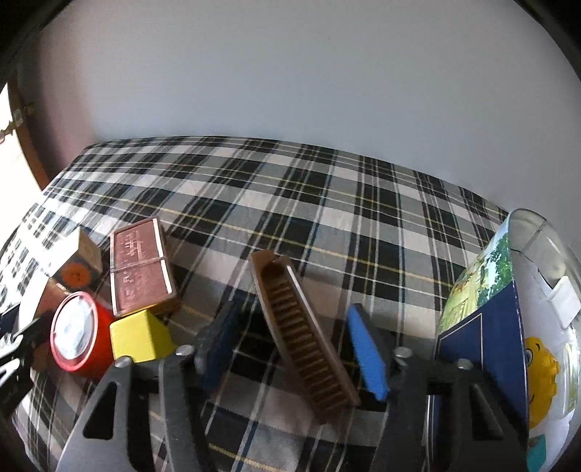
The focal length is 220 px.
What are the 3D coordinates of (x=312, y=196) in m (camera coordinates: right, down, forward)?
(0.017, -0.046, 0.188)

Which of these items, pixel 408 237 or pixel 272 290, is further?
pixel 408 237

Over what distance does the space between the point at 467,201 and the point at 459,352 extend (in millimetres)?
214

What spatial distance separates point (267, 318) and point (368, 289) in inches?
2.68

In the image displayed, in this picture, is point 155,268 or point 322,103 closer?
point 155,268

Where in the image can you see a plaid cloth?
(326,218)

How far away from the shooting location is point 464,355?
7.7 centimetres

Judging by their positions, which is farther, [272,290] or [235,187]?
[235,187]

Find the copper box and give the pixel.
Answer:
(139, 265)

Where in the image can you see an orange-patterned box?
(78, 270)

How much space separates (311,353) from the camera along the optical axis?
0.319 feet

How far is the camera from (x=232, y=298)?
0.418 ft

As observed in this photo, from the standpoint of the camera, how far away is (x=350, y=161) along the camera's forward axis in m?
0.23

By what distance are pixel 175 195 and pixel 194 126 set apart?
0.15 m

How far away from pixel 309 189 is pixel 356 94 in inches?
4.95

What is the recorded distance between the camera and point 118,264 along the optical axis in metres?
0.11

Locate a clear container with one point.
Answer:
(508, 308)

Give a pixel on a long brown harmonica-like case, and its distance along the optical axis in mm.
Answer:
[305,334], 104 mm

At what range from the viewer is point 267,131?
250mm

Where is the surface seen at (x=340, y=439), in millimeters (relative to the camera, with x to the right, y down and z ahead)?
(24, 95, 80)

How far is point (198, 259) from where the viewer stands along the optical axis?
0.14 meters

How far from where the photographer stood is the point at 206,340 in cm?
7.8
